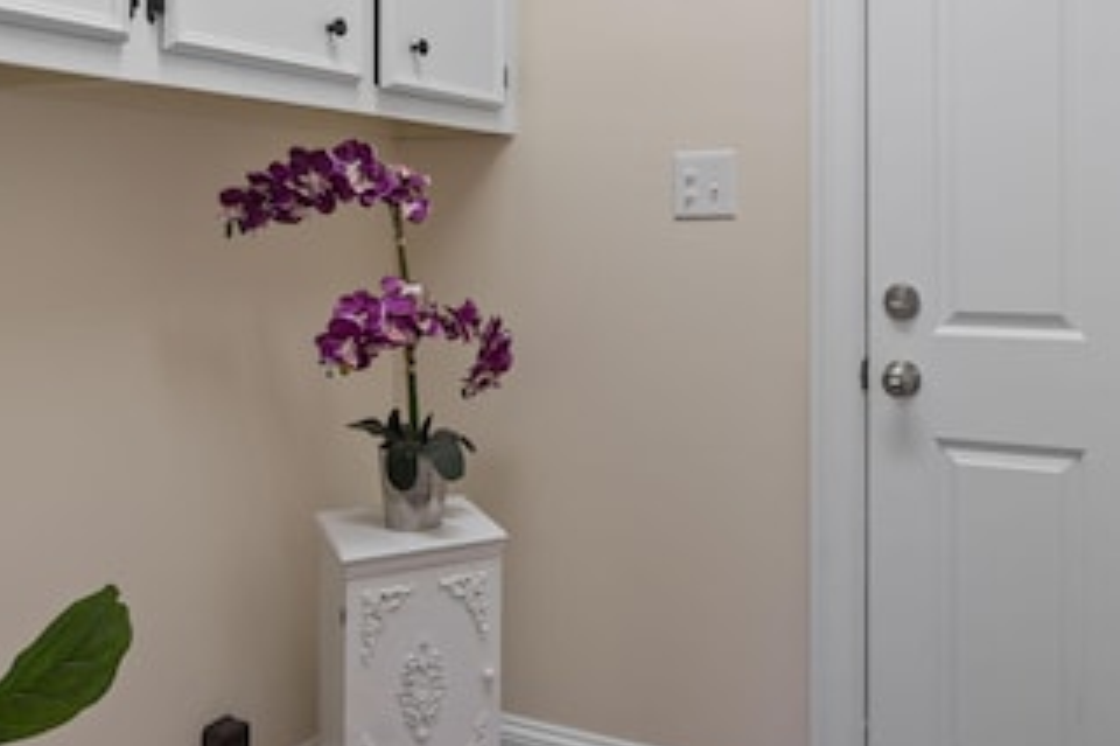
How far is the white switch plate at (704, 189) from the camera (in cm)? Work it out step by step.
Edge pixels: (704, 149), (704, 220)
Actual size ≈ 13.1 cm
Apparent size = 220 - 149 = 71 px
Focal length ≈ 1080 px
Distance = focal length * actual size / apparent size = 1080 * 13.1 / 71 = 199.3 cm
